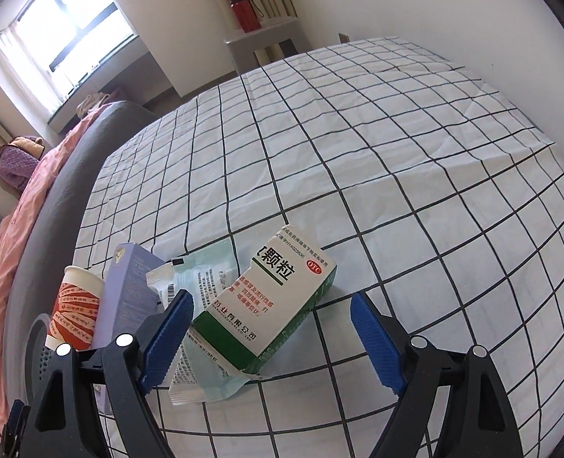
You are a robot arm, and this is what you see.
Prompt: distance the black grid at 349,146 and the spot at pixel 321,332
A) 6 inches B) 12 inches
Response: A

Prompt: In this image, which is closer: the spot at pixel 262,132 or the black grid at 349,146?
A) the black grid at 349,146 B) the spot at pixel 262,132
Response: A

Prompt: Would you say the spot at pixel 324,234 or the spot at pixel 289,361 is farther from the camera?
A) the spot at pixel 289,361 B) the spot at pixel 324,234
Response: B

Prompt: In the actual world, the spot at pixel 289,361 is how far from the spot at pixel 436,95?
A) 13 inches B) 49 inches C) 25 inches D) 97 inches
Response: A

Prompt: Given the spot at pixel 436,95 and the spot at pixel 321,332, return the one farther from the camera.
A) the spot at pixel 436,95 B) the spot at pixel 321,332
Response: A

